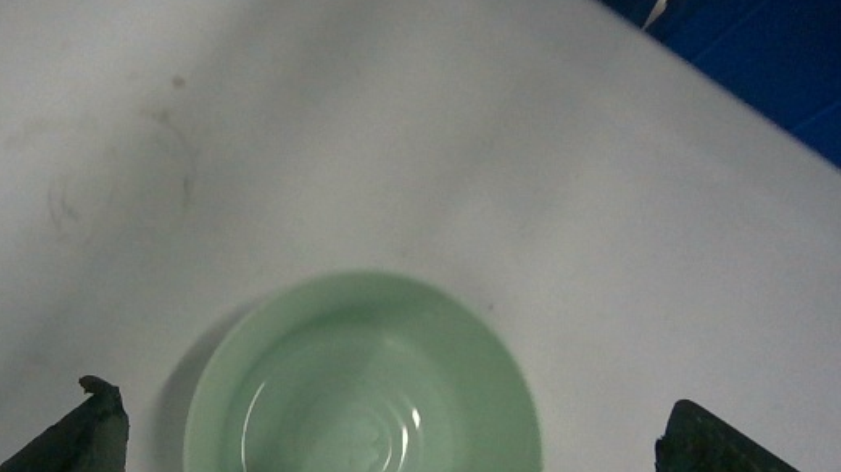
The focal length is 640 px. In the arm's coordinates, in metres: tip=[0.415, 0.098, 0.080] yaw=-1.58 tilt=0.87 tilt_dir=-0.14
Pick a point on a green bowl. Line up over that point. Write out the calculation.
Green bowl: at (361, 451)
Going straight down, the gripper lands at: (305, 457)
Error right in the image ≈ 0.022 m
Error up in the image ≈ 0.003 m
Image right, in the arm's axes = (cos(yaw), sin(yaw)) = (cos(-1.58), sin(-1.58)) = (-0.009, -1.000)
Image up, in the arm's axes = (-sin(yaw), cos(yaw)) = (1.000, -0.009)
Move = error right × image right + error up × image up = 0.022 × (-0.009, -1.000) + 0.003 × (1.000, -0.009) = (0.003, -0.022) m
New position = tip + move = (0.415, 0.098) + (0.003, -0.022) = (0.418, 0.076) m
Length of the move = √(0.003² + (-0.022)²) = 0.022 m
Lined up before moving (within 0.02 m)? 0.022 ≥ 0.02, so no
